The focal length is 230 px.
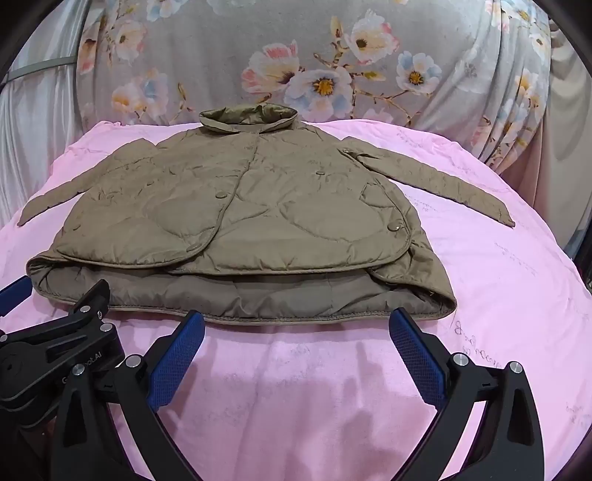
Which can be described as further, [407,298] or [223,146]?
[223,146]

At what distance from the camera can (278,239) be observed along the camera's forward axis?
0.176 m

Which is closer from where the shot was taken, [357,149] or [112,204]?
[112,204]

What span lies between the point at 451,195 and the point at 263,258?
39.5 centimetres

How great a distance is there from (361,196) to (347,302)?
14.7 centimetres

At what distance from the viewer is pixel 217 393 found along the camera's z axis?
0.376 ft

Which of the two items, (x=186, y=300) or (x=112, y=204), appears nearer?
(x=186, y=300)

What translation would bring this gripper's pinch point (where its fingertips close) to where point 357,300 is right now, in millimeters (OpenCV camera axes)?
(38, -3, 14)

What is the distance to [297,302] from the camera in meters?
0.137

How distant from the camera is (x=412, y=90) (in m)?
0.552

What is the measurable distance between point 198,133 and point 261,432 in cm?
61.8

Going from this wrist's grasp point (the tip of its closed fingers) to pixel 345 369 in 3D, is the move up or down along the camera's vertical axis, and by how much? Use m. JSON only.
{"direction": "down", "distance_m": 0.042}

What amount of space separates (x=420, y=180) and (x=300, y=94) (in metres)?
0.477

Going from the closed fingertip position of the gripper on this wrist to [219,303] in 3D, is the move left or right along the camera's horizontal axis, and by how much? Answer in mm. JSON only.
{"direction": "left", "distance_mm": 50}

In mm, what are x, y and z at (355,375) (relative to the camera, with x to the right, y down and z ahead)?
(37, 82, 128)

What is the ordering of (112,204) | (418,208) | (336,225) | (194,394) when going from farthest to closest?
(418,208)
(112,204)
(336,225)
(194,394)

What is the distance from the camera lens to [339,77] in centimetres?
55.2

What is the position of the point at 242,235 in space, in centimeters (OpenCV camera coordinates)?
(-4.4, -1.1, 17.8)

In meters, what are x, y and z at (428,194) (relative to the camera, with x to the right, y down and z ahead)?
(0.240, -0.100, 0.362)

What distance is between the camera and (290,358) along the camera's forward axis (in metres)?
0.137

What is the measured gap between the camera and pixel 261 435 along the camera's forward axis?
0.097m

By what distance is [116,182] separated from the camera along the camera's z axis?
0.958 ft

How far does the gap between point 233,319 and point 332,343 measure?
0.224 feet

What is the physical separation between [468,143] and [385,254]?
867mm

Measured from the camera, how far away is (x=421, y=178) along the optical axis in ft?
1.306

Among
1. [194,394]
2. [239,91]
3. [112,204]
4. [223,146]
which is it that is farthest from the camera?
[239,91]

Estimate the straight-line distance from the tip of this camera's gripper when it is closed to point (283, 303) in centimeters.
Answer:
1.2
